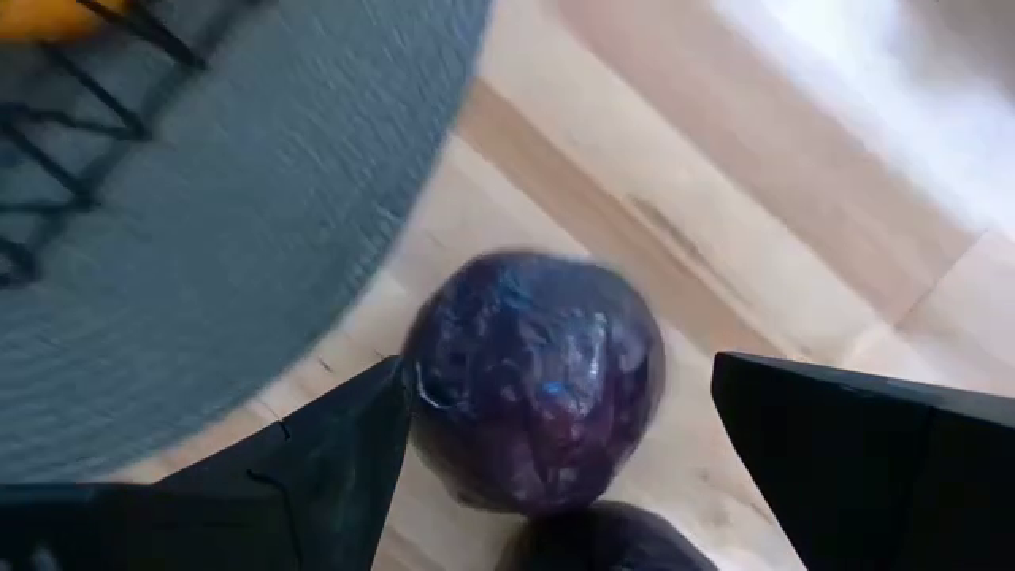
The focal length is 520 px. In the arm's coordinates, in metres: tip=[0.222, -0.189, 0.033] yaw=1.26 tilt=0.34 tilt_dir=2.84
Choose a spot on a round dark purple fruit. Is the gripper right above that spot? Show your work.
Round dark purple fruit: pixel (532, 376)
Where the gripper would land: (564, 373)
Offset right in the image: about -0.007 m
Offset up in the image: about 0.001 m
Image right, in the arm's axes = (cos(yaw), sin(yaw)) = (cos(1.26), sin(1.26)) = (0.306, 0.952)
Image up, in the arm's axes = (-sin(yaw), cos(yaw)) = (-0.952, 0.306)
Move = offset right * image right + offset up * image up = -0.007 * (0.306, 0.952) + 0.001 * (-0.952, 0.306) = (-0.003, -0.006) m
New position = tip + move = (0.222, -0.189) + (-0.003, -0.006) = (0.219, -0.195) m
Distance to move = sqrt((-0.003)^2 + (-0.006)^2) = 0.007 m
Lined up (within 0.02 m)? 0.007 < 0.02, so yes
